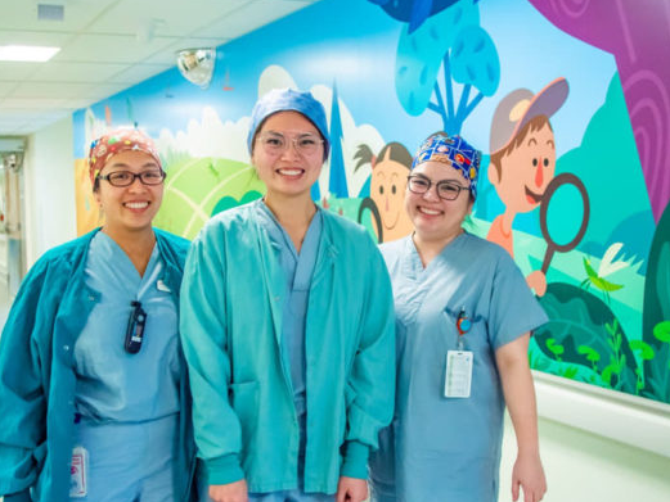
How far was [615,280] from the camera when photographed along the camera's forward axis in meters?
2.32

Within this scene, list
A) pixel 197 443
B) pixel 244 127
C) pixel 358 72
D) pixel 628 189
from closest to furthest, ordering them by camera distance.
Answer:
pixel 197 443 < pixel 628 189 < pixel 358 72 < pixel 244 127

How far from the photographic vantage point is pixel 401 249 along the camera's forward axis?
6.50ft

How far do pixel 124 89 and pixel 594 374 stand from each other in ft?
20.6

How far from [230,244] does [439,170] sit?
2.08 feet

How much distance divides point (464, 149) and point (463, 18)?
129 cm

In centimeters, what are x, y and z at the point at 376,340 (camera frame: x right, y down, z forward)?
(10, 22, 166)

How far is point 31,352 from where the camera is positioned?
1655 mm

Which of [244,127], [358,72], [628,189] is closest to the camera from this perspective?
[628,189]

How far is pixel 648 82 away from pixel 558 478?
4.83 feet

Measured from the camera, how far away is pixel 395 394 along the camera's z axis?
1.84 m

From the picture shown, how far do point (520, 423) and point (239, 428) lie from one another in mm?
742

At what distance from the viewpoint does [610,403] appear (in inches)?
93.2

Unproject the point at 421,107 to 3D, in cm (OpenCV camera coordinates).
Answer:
(41, -69, 326)

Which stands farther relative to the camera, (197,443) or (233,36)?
(233,36)

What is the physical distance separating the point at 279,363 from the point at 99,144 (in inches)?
31.4

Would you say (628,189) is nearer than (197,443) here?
No

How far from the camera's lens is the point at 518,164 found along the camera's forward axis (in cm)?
269

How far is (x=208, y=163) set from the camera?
5527 mm

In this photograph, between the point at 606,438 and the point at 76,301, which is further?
the point at 606,438

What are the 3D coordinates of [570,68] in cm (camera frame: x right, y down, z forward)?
(85, -66, 247)

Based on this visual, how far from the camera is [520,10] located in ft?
8.77

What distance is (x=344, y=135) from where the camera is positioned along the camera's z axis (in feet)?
12.8
